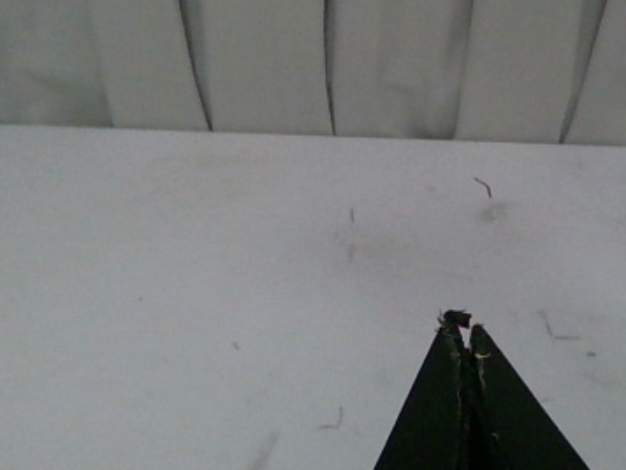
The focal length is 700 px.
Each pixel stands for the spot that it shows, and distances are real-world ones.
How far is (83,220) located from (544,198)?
389 millimetres

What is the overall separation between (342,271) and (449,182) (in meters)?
0.157

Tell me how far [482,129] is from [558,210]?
0.128 meters

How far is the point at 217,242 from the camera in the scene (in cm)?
56.3

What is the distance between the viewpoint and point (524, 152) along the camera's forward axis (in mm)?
665

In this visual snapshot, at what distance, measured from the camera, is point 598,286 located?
503mm

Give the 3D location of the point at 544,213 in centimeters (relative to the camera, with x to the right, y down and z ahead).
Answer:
(19.7, -1.8, 58.0)

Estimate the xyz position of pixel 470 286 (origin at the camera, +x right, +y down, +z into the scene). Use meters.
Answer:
(0.115, 0.037, 0.508)

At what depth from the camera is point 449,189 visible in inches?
24.17

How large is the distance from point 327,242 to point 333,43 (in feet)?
0.625

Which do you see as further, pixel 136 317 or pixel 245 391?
pixel 136 317

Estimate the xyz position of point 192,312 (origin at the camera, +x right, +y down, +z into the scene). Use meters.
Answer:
(-0.081, 0.052, 0.497)

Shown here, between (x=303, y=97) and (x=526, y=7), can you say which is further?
(x=303, y=97)

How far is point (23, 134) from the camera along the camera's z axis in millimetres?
716

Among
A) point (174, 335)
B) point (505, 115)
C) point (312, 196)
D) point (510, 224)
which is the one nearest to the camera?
point (174, 335)

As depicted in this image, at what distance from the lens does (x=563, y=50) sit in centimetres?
59.7

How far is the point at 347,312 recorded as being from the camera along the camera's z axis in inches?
19.30

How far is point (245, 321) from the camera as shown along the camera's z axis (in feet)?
1.601

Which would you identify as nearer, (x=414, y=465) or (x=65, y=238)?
(x=414, y=465)

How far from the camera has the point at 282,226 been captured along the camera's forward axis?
0.577m

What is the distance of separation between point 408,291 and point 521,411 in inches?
16.96

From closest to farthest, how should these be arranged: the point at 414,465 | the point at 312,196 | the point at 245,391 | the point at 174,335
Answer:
the point at 414,465, the point at 245,391, the point at 174,335, the point at 312,196

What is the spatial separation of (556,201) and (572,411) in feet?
0.769
